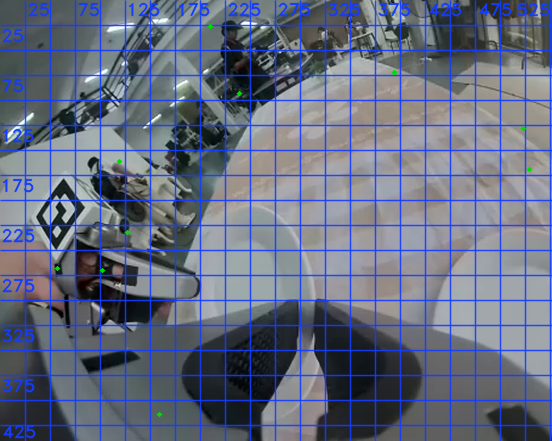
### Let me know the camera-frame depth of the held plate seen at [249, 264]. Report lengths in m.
0.15

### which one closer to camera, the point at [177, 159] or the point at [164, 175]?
point at [164, 175]

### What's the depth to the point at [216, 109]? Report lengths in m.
3.67

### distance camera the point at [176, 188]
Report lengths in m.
3.09

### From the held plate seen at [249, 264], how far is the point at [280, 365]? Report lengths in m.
0.08

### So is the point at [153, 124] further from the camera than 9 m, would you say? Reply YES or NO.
NO

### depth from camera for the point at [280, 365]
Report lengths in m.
0.09

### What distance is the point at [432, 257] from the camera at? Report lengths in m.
0.12

